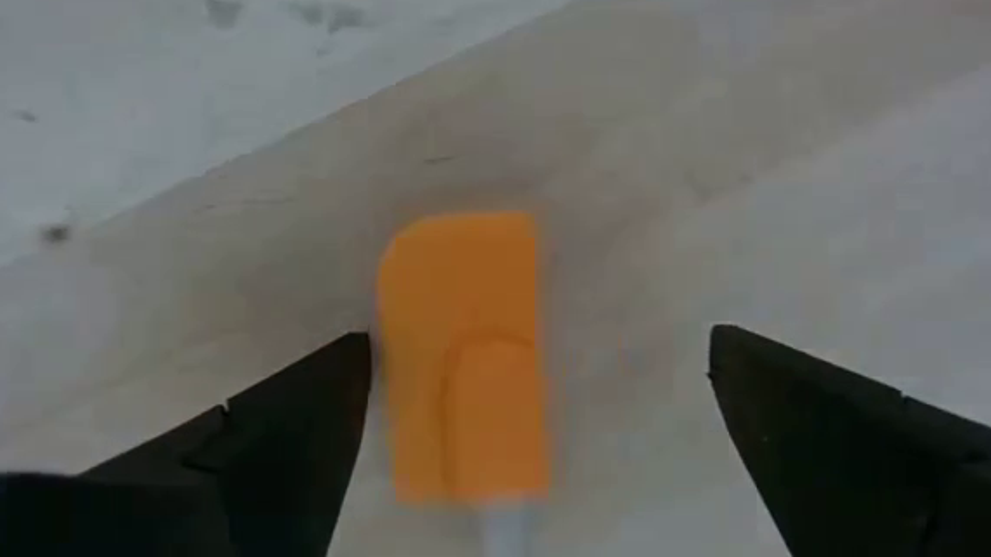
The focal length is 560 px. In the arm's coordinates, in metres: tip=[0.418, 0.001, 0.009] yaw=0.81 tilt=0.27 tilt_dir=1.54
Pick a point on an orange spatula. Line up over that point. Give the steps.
Orange spatula: at (464, 349)
Going straight down, the gripper lands at: (532, 344)
Error right in the image ≈ -0.013 m
Error up in the image ≈ 0.000 m
Image right, in the arm's axes = (cos(yaw), sin(yaw)) = (cos(0.81), sin(0.81)) = (0.689, 0.724)
Image up, in the arm's axes = (-sin(yaw), cos(yaw)) = (-0.724, 0.689)
Move = error right · image right + error up · image up = -0.013 · (0.689, 0.724) + 0.000 · (-0.724, 0.689) = (-0.009, -0.009) m
Goal = tip + move = (0.418, 0.001) + (-0.009, -0.009) = (0.409, -0.008) m
Distance to move = √((-0.009)² + (-0.009)²) = 0.013 m
Lined up already (within 0.02 m)? 0.013 < 0.02, so yes
